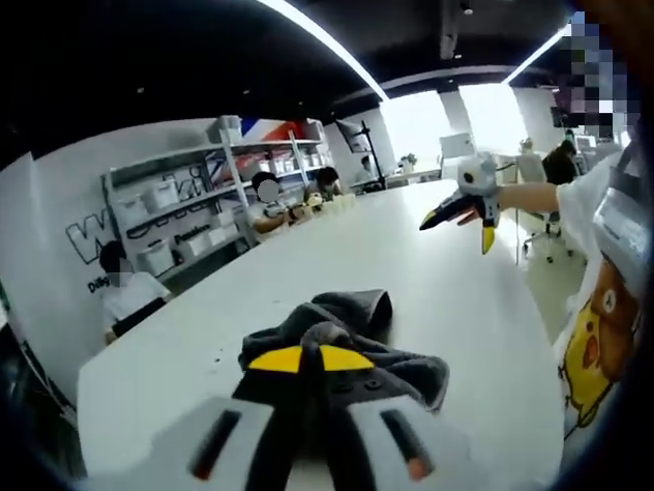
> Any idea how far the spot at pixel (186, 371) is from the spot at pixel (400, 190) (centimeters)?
189.9cm
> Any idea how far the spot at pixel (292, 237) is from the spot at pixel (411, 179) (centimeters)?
307.8cm
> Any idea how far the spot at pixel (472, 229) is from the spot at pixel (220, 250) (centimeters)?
254.7cm
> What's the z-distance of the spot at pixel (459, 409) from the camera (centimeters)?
16.7cm
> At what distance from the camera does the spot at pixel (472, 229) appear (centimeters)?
62.1cm
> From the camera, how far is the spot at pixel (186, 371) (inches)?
13.6in
